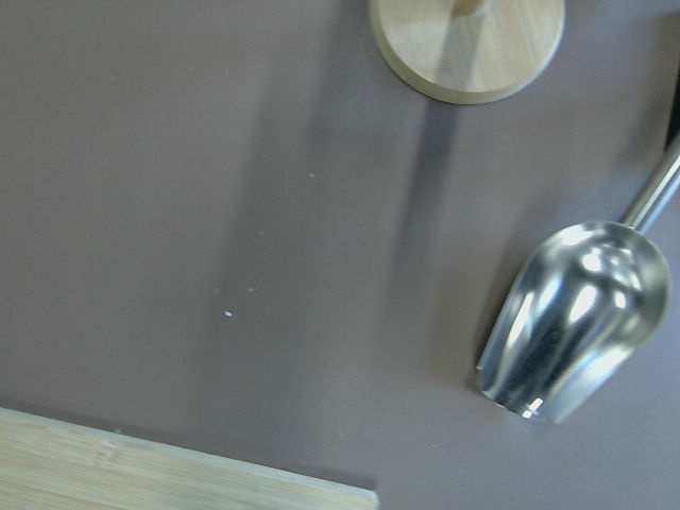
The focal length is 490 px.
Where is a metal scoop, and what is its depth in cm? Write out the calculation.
Position in the image: (589, 296)
Edge pixels: (553, 236), (651, 331)
Size in the image = √((651 - 553)² + (331 - 236)²) = 136 px
True size ≈ 9.0 cm
Distance from the camera = focal length · true size / size in the image = 490 · 9.0 / 136 = 32.4 cm
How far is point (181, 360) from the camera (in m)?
0.353
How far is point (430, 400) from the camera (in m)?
0.355
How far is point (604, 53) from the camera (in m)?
0.387
